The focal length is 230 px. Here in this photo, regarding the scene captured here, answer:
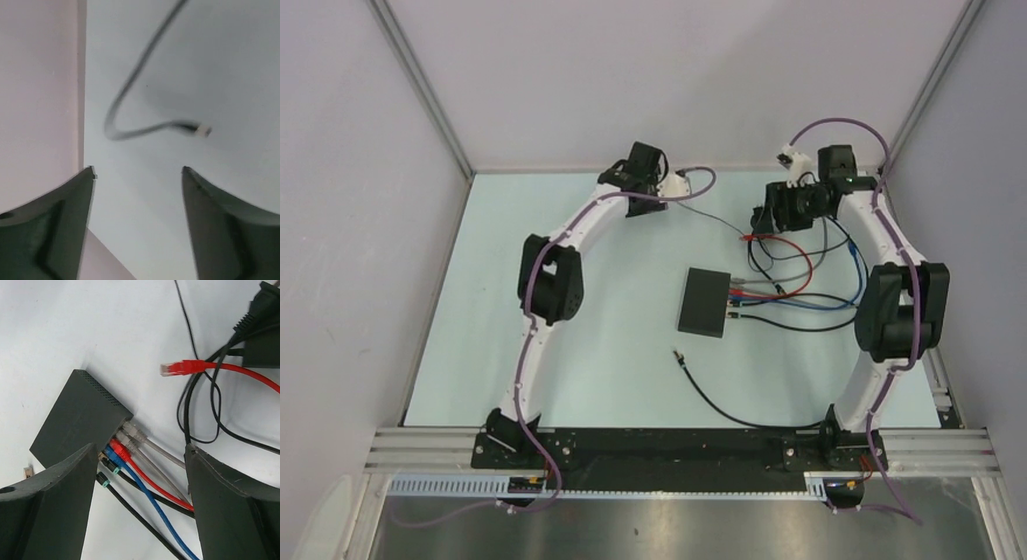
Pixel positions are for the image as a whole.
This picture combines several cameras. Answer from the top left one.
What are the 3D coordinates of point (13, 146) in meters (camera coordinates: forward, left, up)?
(0.355, 0.199, -0.011)

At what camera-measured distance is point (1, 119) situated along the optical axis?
12.61 inches

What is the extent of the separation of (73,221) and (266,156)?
0.475 feet

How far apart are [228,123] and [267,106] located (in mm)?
31

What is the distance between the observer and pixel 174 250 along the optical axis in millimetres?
327

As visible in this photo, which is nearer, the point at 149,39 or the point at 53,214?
the point at 53,214

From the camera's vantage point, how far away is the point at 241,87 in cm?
15.8

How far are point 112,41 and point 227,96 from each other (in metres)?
0.13

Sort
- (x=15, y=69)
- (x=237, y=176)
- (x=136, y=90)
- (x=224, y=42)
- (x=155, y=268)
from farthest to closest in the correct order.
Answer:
(x=155, y=268) > (x=15, y=69) > (x=136, y=90) > (x=237, y=176) > (x=224, y=42)

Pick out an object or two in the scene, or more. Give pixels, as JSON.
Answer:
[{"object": "loose thin grey cable", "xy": [111, 120]}]

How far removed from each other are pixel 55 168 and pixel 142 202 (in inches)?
8.02

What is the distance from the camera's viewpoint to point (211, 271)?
0.08 metres

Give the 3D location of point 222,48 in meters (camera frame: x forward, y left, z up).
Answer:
(0.155, -0.056, 0.063)

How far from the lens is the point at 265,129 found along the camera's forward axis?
0.525 feet

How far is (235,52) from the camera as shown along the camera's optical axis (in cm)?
15.1

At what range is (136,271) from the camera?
471mm

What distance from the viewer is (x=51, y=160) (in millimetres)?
422

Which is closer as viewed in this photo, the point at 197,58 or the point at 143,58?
the point at 197,58
